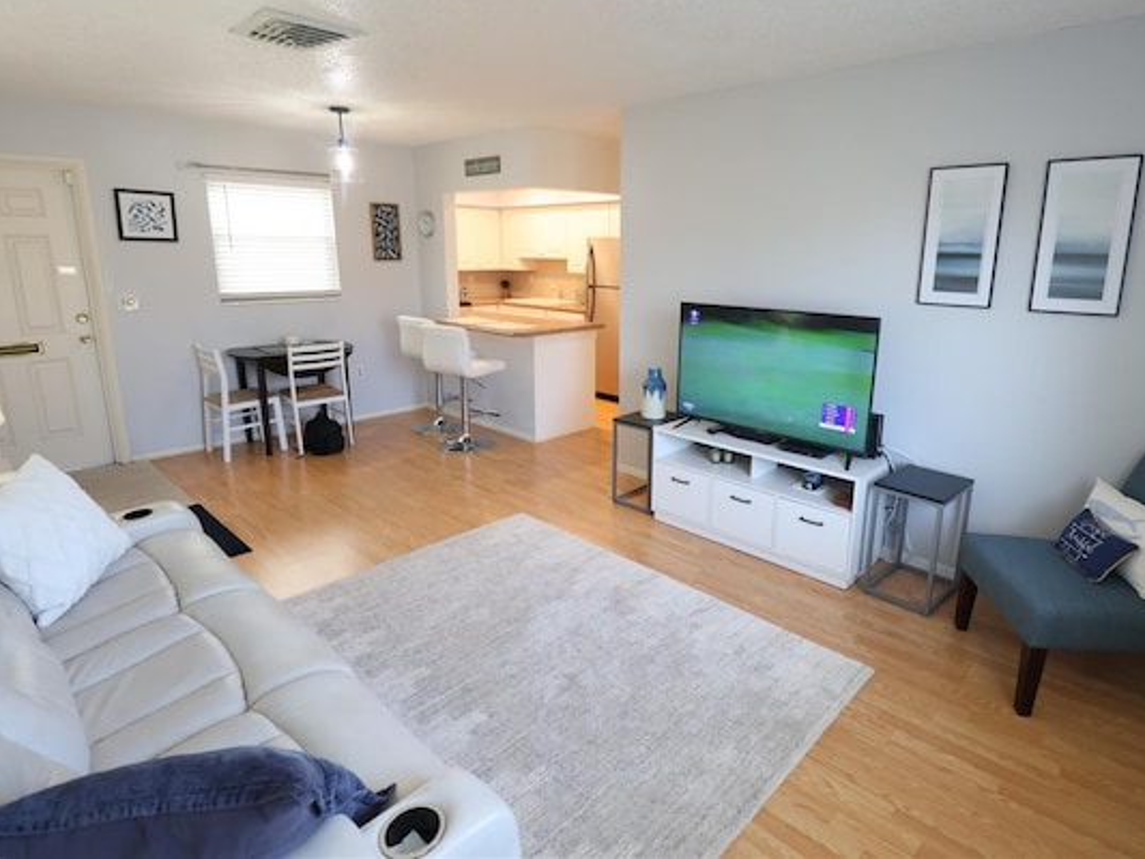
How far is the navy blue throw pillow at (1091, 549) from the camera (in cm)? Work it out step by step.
Endpoints: (1067, 523), (1117, 568)
Physical size ≈ 25.1 cm
Size in the image = √((1117 - 1067)² + (568 - 523)²) = 67 px
Focal length ≈ 660 px
Distance = focal length · physical size / size in the image = 660 · 25.1 / 67 = 247.3 cm
